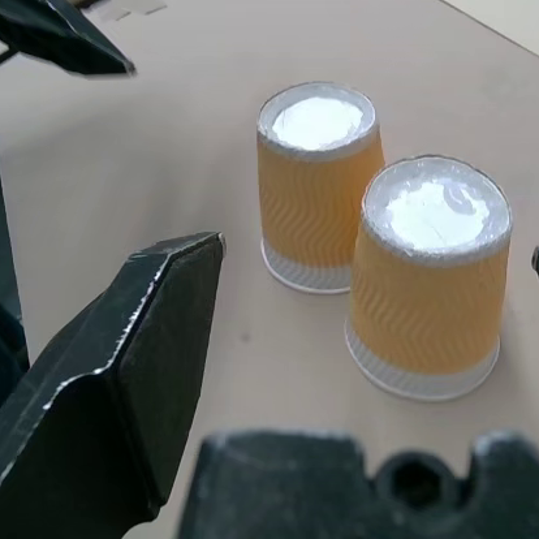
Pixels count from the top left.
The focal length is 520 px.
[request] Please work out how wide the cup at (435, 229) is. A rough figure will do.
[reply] About 58 mm.
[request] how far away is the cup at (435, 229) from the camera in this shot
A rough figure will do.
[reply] About 183 mm.
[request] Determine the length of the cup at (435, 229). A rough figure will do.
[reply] About 102 mm.
